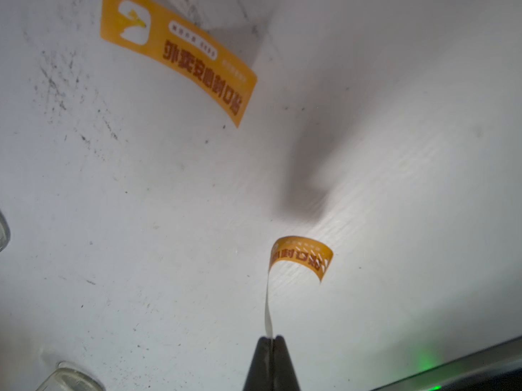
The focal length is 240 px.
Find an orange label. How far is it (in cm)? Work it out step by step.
Pixel: (140, 25)
Endpoints: (168, 66), (195, 26)
Size in the image = √((195 - 168)² + (66 - 26)²) = 48 px
Physical size ≈ 2.0 cm
Depth = focal length · physical size / size in the image = 240 · 2.0 / 48 = 10.0 cm
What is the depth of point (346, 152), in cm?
11.3
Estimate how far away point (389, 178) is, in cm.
11.4
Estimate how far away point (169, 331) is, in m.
0.22
